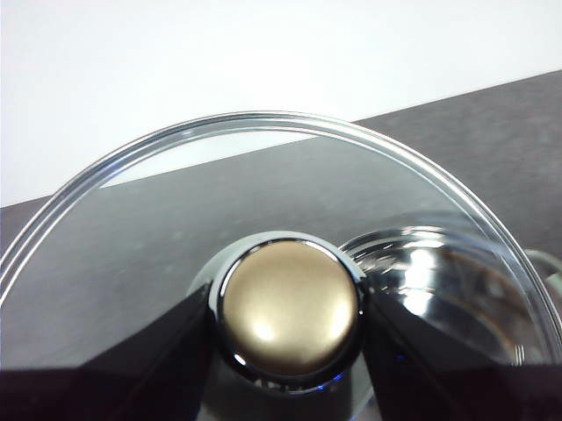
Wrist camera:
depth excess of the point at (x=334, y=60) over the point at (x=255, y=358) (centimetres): 66.6
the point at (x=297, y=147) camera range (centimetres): 82.8
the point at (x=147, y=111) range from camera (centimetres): 72.5
